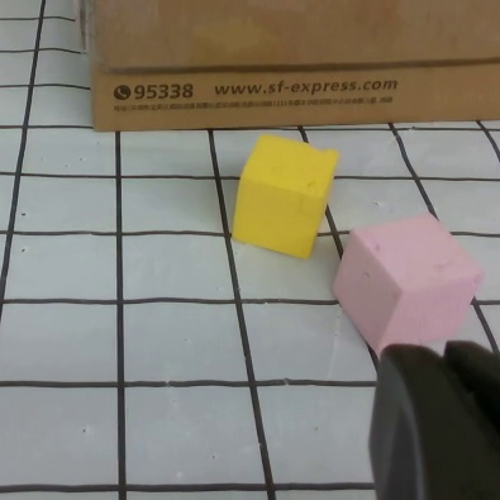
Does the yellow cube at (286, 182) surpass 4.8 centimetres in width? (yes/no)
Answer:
No
